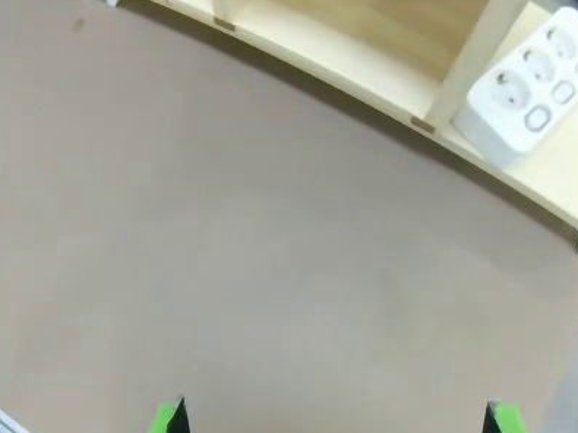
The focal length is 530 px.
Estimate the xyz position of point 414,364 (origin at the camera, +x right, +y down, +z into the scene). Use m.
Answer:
(0.107, 0.126, 0.430)

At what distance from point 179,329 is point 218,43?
0.918ft

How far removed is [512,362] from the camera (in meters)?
0.431

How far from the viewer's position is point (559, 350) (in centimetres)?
43.3

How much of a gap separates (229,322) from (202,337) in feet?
0.084

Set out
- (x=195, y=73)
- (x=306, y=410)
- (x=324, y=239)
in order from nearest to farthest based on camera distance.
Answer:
(x=306, y=410) → (x=324, y=239) → (x=195, y=73)

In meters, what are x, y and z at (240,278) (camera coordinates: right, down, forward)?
(-0.041, 0.053, 0.448)

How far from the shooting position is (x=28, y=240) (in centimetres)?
45.5

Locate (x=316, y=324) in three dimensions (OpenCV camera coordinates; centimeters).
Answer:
(2.3, 9.0, 43.9)

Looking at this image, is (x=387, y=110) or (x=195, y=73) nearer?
(x=387, y=110)

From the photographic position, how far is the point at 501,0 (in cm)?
25.4

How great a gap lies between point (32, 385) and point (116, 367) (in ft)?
0.275

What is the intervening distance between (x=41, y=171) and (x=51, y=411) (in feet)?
0.733

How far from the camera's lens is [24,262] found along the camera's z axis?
0.449 m

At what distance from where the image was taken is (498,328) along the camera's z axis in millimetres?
439

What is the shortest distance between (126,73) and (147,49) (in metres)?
0.034

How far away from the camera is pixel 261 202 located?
46.6cm

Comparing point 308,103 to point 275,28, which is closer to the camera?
point 275,28

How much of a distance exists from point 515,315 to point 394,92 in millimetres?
224

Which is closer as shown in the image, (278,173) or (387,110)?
(387,110)

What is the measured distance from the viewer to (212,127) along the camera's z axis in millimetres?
485

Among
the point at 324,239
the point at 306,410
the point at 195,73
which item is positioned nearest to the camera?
the point at 306,410

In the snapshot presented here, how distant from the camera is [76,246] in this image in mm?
454
